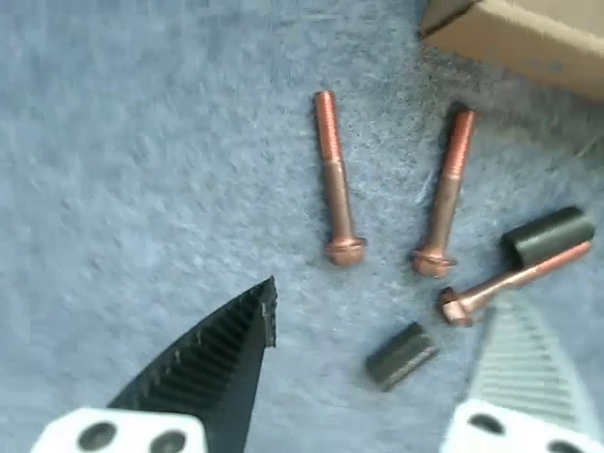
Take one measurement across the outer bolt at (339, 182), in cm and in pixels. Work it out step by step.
Physical size ≈ 7.5 cm
Opposite edges: (332, 93), (347, 266)
Apparent size = sqrt((347 - 332)^2 + (266 - 93)^2) = 174 px
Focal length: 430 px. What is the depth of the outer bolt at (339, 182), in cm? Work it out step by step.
Distance from the camera = focal length * physical size / apparent size = 430 * 7.5 / 174 = 18.5 cm
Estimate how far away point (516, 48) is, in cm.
15.0
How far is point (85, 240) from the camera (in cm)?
19.4
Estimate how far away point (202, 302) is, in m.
0.202
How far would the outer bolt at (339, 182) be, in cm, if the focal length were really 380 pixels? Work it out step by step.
Distance from the camera = focal length * physical size / apparent size = 380 * 7.5 / 174 = 16.4 cm
